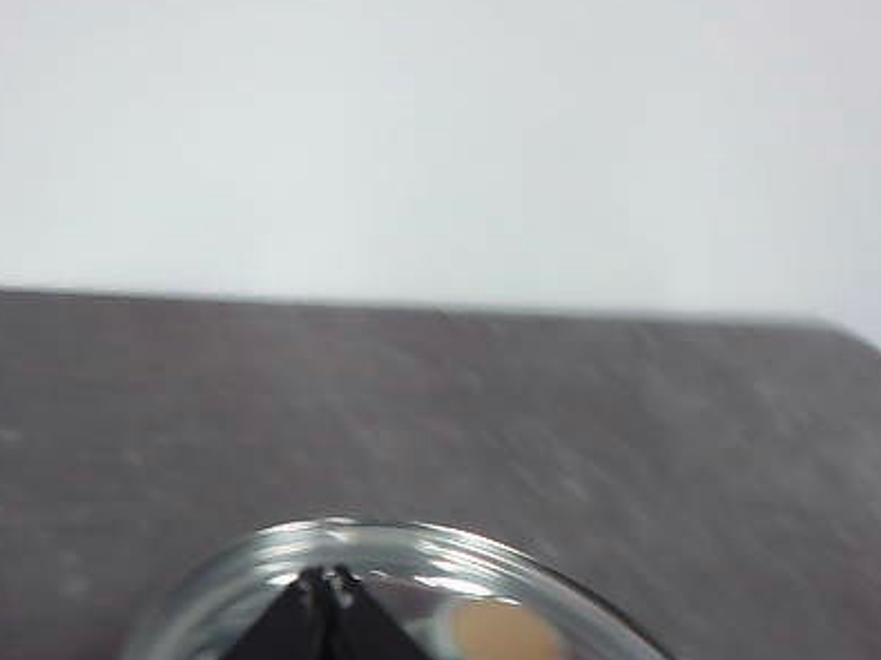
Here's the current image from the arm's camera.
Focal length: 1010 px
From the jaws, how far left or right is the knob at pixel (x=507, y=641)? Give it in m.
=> right 0.057
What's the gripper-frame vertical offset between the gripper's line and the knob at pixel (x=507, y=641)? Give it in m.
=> down 0.110
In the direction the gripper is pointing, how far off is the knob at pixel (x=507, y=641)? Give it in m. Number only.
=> 0.153
